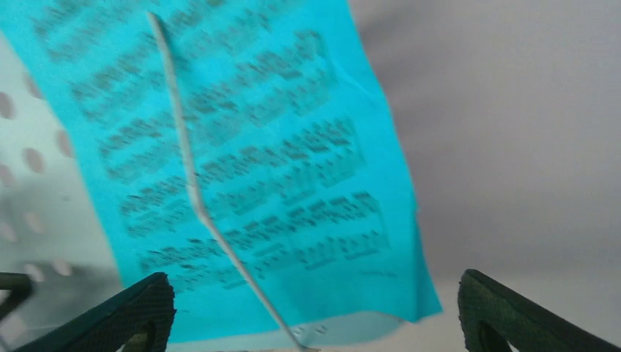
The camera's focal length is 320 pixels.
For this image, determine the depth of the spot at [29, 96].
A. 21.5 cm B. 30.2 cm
A. 21.5 cm
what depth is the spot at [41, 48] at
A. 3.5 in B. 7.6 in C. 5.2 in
B. 7.6 in
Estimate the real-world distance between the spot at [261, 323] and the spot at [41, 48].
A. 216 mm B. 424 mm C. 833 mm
A. 216 mm
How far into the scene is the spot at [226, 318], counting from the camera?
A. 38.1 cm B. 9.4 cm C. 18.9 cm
C. 18.9 cm
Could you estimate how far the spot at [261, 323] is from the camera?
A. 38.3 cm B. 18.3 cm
B. 18.3 cm
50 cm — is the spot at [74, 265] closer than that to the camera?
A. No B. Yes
B. Yes
